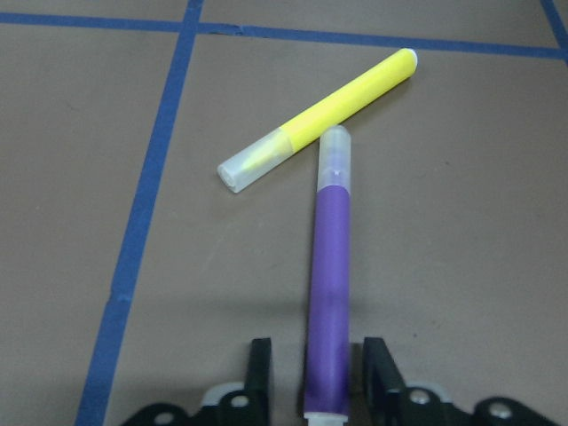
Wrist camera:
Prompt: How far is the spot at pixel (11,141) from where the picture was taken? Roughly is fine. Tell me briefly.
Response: Close to 0.20 metres.

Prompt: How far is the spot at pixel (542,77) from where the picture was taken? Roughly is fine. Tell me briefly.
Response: Close to 0.25 metres.

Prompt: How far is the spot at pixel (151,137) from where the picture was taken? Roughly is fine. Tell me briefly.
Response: Close to 0.21 metres.

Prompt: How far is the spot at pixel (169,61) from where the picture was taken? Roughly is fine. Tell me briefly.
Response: Close to 0.24 metres.

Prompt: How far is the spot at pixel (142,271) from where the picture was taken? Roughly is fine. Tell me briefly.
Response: Close to 0.17 metres.

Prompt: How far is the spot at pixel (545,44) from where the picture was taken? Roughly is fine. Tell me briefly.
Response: Close to 0.26 metres.

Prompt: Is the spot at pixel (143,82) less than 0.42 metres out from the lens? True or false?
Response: True

